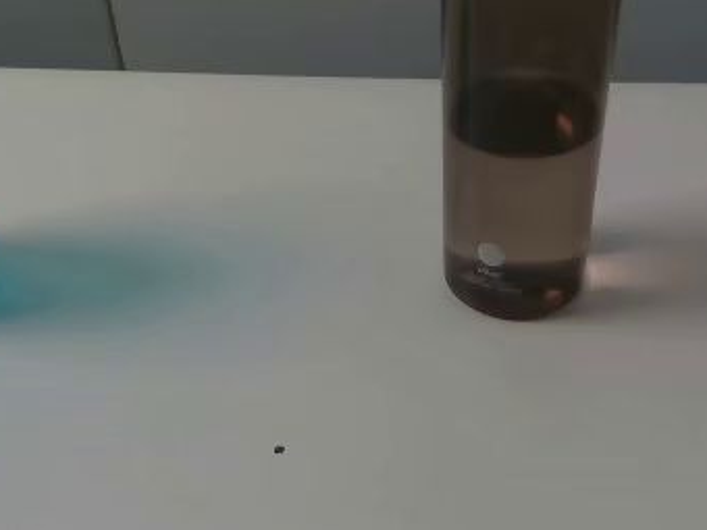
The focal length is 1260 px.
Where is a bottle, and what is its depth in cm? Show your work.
Pixel: (529, 156)
Opposite edges: (443, 123), (604, 123)
Size in pixels = 604 - 443 = 161 px
Actual size ≈ 6.1 cm
Distance from the camera = focal length × actual size / size in pixels = 1260 × 6.1 / 161 = 47.7 cm
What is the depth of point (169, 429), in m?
0.508
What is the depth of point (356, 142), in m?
0.634
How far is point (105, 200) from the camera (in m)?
0.605
